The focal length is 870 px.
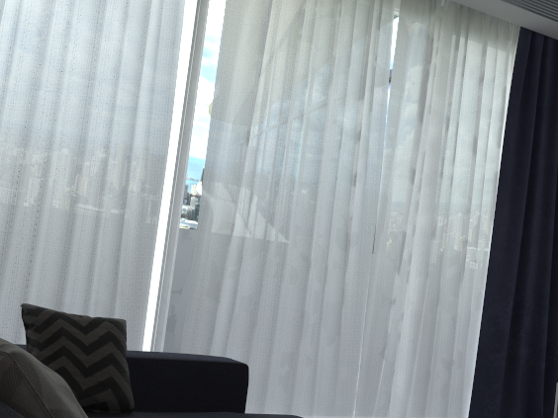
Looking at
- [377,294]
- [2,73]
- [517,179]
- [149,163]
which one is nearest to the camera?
[2,73]

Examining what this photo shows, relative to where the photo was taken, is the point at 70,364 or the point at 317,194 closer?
the point at 70,364

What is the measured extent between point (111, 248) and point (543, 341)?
2.94 meters

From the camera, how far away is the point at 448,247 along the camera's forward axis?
520cm

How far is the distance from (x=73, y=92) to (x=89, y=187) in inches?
17.2

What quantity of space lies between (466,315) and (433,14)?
1.78 meters

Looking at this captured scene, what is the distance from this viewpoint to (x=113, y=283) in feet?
13.0

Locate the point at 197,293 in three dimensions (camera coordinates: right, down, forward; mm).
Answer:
(-396, 410, 4232)

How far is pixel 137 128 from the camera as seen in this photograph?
13.4ft

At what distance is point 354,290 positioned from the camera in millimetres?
4760

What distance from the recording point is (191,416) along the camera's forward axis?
3.28 metres

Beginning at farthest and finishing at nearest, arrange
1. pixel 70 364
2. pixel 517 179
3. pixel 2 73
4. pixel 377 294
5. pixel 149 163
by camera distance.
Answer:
1. pixel 517 179
2. pixel 377 294
3. pixel 149 163
4. pixel 2 73
5. pixel 70 364

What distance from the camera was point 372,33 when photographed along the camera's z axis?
479 centimetres

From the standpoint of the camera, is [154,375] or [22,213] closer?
[154,375]

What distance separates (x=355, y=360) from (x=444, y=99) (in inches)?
62.4

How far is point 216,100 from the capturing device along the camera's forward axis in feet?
13.9

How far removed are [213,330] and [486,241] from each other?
196cm

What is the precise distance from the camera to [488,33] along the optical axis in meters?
5.27

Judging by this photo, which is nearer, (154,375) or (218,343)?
(154,375)

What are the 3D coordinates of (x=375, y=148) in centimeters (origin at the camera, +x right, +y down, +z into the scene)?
(53, -33, 482)

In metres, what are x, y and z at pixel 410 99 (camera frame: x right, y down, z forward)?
(0.74, -0.63, 4.98)

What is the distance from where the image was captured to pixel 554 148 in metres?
5.59

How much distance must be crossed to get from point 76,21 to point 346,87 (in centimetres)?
150
